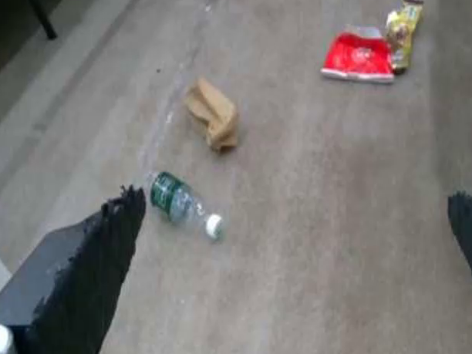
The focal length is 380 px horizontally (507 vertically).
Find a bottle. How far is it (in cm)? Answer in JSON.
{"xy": [183, 203], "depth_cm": 71.2}
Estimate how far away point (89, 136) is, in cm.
93.2
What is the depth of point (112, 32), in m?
1.191
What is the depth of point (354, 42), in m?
0.886
